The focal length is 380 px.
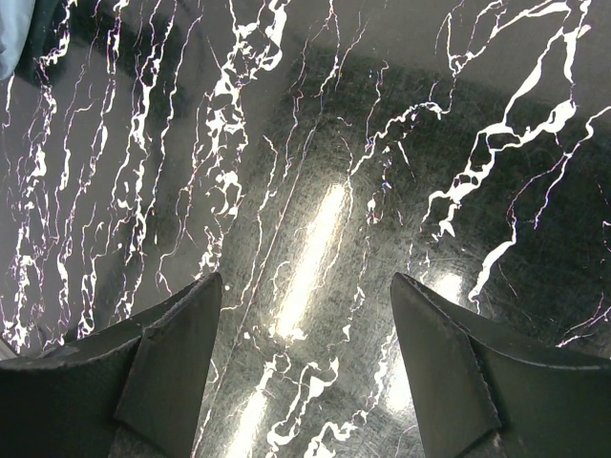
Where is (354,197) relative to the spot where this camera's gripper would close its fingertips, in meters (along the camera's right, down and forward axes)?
(0.037, -0.047, 0.142)

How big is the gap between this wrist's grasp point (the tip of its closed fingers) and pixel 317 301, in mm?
171

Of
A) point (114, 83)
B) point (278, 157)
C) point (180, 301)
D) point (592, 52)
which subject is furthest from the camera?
point (114, 83)

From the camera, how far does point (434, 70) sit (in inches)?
10.08

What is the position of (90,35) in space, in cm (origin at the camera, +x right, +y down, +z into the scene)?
(-24.2, -21.8, 40.8)

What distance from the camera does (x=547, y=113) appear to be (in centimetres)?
23.0

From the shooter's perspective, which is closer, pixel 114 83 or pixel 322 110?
pixel 322 110

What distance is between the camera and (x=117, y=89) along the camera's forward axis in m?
0.397

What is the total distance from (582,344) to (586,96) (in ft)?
0.502

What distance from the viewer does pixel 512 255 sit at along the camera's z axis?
0.247 metres

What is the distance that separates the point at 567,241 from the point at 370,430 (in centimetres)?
20.7

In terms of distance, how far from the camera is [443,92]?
0.255 meters

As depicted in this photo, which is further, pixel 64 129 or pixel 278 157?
pixel 64 129

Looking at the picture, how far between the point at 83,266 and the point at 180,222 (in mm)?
177

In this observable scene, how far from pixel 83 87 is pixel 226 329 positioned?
0.320 m

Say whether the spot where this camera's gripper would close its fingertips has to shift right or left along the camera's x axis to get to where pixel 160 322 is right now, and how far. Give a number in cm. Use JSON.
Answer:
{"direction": "left", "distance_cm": 3.6}

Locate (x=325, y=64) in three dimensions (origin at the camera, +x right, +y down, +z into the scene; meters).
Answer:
(0.012, -0.132, 0.291)

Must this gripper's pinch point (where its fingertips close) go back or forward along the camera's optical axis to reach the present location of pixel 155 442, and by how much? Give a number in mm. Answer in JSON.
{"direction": "back", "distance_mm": 62}

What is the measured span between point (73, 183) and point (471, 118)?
44.0 centimetres

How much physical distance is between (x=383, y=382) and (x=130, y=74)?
38.6 cm

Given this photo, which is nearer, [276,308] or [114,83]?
[276,308]

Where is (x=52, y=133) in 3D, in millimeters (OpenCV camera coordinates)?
(-318, -124, 457)

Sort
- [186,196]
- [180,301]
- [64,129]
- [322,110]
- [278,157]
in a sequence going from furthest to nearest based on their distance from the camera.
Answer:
[64,129] > [186,196] > [278,157] > [322,110] > [180,301]

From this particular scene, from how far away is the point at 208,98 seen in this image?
34.4 cm

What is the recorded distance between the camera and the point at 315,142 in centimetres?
30.2

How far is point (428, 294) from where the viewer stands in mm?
119

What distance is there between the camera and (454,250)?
0.263 metres
